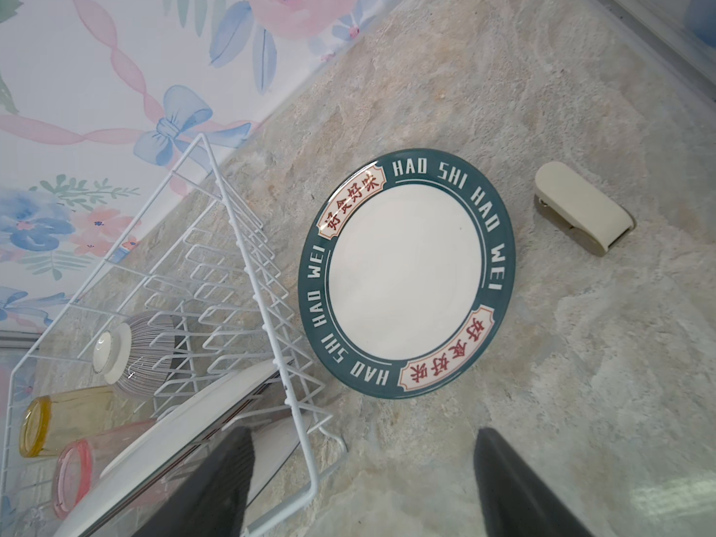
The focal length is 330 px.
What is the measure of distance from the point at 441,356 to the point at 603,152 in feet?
0.617

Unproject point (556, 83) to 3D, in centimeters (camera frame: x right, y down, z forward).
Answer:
(16.8, -14.6, 26.7)

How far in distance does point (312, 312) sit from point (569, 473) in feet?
0.735

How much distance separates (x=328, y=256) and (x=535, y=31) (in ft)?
0.897

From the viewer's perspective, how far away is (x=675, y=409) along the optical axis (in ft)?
0.627

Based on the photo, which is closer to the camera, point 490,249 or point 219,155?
point 490,249

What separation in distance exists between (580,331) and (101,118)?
1.961 ft

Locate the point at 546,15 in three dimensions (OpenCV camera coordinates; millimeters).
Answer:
(171, -215, 285)

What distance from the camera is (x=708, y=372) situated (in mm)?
187

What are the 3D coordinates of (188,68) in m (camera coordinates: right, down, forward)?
(-0.222, -0.247, 0.423)

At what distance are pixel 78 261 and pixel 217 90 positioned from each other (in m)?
0.456

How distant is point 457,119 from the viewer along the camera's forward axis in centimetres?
31.0

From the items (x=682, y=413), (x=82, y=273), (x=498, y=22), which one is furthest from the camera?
(x=82, y=273)

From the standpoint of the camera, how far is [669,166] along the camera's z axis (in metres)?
0.215

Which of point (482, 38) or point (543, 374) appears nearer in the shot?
point (543, 374)

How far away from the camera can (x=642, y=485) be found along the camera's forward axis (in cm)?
19.2

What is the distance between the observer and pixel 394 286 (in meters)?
0.292

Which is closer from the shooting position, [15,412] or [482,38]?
[482,38]

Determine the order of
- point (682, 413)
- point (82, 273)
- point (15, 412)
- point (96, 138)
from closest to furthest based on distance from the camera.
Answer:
1. point (682, 413)
2. point (96, 138)
3. point (82, 273)
4. point (15, 412)

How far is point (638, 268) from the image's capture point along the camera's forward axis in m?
0.213

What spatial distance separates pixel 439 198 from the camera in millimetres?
278

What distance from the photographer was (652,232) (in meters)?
0.213

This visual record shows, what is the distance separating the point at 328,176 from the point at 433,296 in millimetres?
197
